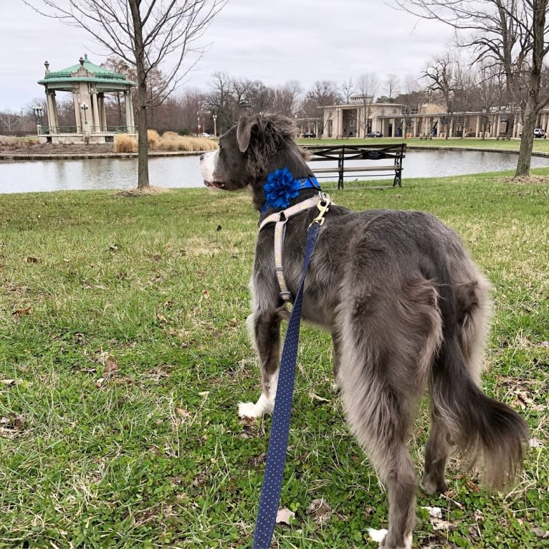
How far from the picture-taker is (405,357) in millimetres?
1946

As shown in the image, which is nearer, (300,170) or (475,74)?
(300,170)

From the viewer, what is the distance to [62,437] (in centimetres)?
276

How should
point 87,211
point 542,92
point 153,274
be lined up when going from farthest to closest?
point 542,92 → point 87,211 → point 153,274

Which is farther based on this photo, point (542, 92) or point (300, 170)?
point (542, 92)

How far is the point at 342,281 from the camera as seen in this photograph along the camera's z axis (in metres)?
2.22

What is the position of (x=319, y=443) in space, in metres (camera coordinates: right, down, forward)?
(0.29, 1.08, 2.82)

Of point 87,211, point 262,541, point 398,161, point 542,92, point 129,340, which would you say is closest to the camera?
point 262,541

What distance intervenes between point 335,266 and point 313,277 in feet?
0.58

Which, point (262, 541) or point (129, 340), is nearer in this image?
point (262, 541)

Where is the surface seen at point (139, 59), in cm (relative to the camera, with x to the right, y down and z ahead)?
(-383, -611, 1244)

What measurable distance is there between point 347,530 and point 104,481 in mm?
1329

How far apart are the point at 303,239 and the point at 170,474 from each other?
1.58 meters

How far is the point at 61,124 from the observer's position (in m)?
77.5

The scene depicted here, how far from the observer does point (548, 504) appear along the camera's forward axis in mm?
2293

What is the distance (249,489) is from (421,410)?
4.38 ft

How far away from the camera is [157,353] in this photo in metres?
3.79

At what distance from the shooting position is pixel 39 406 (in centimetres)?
302

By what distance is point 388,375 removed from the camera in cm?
197

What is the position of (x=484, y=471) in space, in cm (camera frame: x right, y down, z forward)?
(96, 90, 201)

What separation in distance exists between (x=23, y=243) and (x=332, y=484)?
657cm

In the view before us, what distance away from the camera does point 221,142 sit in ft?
10.8

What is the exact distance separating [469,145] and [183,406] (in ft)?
184
